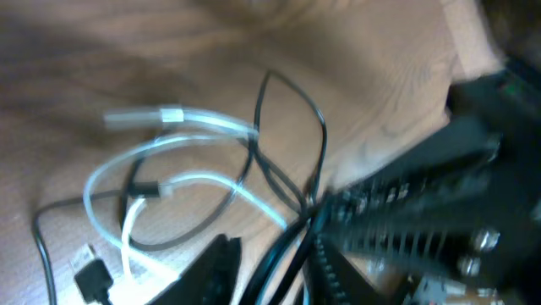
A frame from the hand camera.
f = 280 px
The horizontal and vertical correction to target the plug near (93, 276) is 5 inches to the left and 3 inches down.
